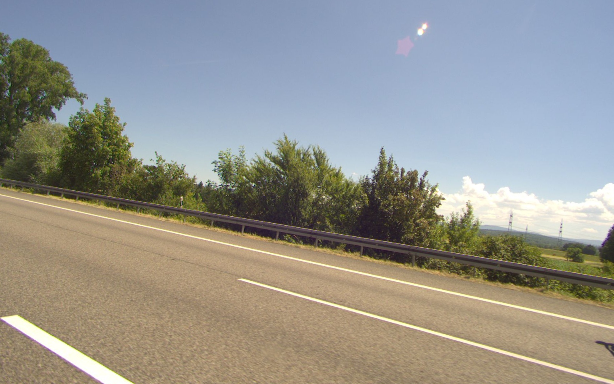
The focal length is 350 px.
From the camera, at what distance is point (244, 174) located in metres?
19.4

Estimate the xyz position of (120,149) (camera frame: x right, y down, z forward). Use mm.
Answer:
(-15532, -3403, 29540)

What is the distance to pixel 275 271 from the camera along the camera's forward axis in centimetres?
835

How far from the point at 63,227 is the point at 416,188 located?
13.4 m

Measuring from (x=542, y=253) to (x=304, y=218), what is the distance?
1017 cm

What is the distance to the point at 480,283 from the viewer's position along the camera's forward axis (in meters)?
10.9

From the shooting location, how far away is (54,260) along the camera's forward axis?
6473 mm

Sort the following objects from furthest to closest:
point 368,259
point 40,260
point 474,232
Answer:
point 474,232, point 368,259, point 40,260

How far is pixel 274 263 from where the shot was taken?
9.41 meters

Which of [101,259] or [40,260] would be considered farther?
[101,259]

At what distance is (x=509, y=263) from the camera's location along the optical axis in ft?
44.1

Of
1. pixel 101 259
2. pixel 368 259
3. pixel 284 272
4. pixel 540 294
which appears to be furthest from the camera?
pixel 368 259

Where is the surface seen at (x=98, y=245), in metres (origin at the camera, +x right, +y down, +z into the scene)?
(-5.11, 1.27, 8.59)

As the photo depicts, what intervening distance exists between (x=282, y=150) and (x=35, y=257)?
573 inches

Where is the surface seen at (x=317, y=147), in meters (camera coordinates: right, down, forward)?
(0.56, -2.38, 19.83)

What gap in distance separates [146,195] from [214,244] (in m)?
15.8

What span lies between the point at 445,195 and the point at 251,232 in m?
9.90

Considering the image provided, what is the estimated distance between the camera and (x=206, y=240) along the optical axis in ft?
41.0

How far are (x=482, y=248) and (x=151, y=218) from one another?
1617 centimetres

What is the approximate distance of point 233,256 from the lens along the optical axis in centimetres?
985

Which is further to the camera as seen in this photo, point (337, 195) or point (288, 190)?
point (337, 195)

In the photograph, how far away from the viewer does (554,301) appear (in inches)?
366

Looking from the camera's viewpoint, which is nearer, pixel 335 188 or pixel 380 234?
pixel 380 234
